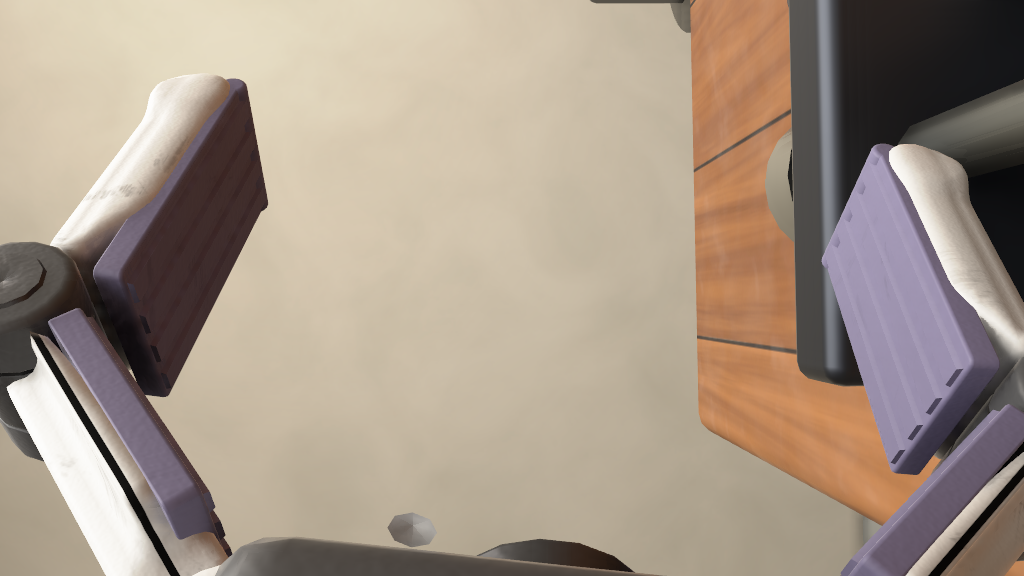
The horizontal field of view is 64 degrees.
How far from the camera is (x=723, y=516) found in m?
2.02

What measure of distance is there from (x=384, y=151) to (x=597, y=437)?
867 millimetres

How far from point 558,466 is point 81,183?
133.1 centimetres

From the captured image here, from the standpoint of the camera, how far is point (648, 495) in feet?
6.60

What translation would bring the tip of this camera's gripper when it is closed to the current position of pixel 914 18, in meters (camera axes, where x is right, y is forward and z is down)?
(0.089, 0.060, -0.045)

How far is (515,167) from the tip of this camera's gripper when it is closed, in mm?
1898

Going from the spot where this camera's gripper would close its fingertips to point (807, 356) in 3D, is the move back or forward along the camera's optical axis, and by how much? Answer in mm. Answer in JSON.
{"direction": "forward", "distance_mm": 71}

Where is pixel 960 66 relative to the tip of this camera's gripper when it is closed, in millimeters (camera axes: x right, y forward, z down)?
(100, 60, -33)

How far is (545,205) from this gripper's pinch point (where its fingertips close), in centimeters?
188.9

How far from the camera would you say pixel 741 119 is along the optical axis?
0.49 m

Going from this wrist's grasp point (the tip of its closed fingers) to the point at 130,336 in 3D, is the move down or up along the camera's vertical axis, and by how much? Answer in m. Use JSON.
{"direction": "down", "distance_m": 0.025}

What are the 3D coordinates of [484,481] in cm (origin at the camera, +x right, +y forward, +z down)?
(-6.7, 199.5, 46.8)

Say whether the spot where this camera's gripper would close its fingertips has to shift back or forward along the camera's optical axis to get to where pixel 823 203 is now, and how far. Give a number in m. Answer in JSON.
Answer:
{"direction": "forward", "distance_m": 0.062}

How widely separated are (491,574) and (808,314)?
0.18 metres

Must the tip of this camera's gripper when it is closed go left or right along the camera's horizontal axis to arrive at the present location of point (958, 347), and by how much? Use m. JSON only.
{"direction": "right", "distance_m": 0.047}

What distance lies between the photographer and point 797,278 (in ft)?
0.70

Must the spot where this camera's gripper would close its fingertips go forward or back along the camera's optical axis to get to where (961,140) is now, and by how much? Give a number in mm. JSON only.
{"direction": "forward", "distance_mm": 34}

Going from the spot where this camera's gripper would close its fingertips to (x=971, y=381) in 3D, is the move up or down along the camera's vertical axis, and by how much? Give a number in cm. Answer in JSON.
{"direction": "down", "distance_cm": 3.0}

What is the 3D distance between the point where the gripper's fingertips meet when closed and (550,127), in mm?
1922

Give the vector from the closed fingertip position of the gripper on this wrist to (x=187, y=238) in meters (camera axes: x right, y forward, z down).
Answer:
(-0.050, -0.023, 0.012)
